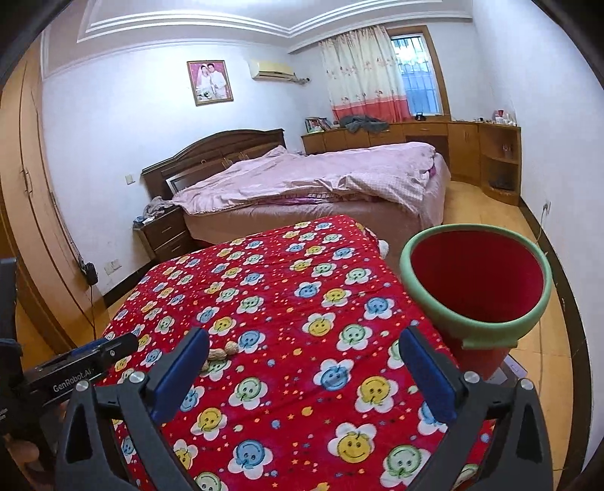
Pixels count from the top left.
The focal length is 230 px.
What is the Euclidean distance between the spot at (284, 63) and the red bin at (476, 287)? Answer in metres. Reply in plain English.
Best guess: 4.05 m.
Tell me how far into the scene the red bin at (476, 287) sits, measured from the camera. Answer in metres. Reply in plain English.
I'd estimate 0.36 m.
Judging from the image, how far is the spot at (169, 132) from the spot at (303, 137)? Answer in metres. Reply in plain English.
My estimate is 2.28 m.
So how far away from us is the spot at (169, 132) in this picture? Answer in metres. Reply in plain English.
Approximately 1.84 m.
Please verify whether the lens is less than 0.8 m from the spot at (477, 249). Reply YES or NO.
YES
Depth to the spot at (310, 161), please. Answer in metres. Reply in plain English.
2.13 m, roughly.
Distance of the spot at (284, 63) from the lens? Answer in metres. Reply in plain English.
2.69 m or so.
